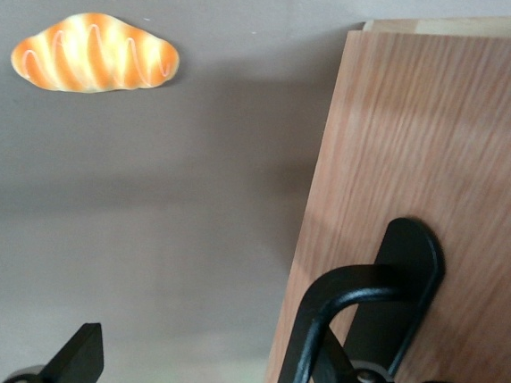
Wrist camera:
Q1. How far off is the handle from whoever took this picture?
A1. 0.128 m.

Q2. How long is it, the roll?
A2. 0.134 m.

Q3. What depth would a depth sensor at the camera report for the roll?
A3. 0.278 m.

